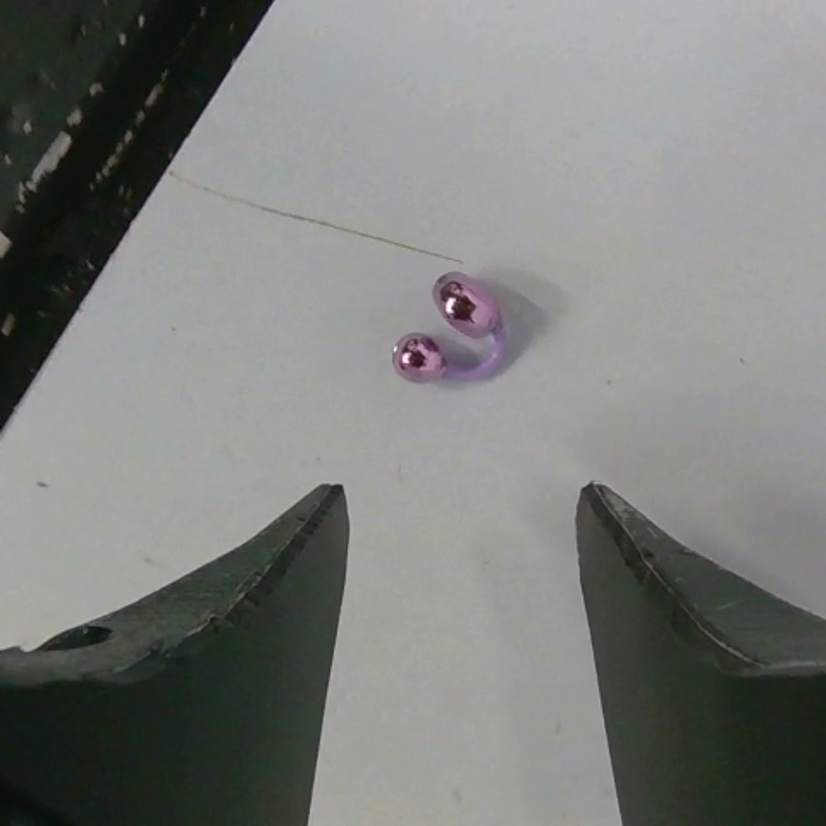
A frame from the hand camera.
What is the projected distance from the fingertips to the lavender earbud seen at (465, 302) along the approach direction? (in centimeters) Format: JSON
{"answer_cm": 5}
